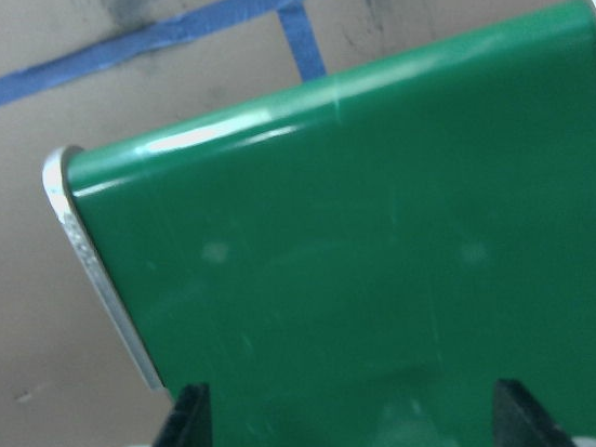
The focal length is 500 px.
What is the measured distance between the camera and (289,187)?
143mm

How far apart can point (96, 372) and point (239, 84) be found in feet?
0.535

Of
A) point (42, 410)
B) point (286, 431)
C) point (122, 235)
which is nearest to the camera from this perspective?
point (122, 235)

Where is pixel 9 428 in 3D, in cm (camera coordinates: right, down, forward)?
(-15.5, 11.0, 27.4)

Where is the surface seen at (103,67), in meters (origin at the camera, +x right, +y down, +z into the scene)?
(-0.078, -0.063, 0.201)

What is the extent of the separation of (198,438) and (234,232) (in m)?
0.056

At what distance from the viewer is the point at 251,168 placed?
14.1 centimetres

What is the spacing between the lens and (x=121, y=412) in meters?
0.266

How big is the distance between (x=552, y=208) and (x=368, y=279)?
5.7cm

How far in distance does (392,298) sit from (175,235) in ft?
0.224

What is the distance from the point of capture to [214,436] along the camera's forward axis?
177mm

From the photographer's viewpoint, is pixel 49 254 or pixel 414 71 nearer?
pixel 414 71

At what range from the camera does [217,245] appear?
150mm

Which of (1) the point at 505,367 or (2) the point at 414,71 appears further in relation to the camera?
(1) the point at 505,367

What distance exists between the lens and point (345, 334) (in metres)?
0.160

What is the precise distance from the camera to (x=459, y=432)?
17.2 centimetres

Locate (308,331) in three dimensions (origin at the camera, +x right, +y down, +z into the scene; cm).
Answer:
(0.3, 3.4, 16.0)

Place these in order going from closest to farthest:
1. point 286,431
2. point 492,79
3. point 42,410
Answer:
point 492,79
point 286,431
point 42,410

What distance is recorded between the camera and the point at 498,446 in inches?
5.64

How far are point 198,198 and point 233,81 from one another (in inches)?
2.94

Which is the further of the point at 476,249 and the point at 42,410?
the point at 42,410

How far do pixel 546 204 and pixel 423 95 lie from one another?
0.157 ft

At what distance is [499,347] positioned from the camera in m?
0.159
